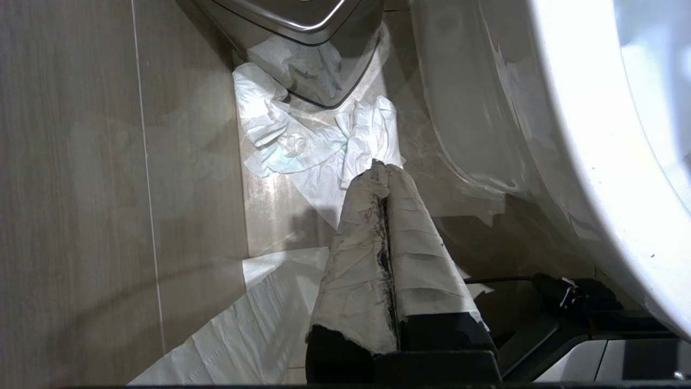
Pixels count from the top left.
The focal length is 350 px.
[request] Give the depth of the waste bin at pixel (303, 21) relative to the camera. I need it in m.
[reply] Its depth is about 0.314 metres.
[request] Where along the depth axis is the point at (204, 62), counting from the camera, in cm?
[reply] Somewhere near 49.8 centimetres.
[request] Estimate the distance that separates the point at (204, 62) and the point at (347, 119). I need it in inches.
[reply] Around 9.4 inches.
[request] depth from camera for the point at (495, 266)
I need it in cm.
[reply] I'd estimate 59.1 centimetres.
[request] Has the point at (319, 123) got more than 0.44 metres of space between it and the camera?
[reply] Yes.
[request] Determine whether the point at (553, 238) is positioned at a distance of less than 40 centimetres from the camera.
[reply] No.
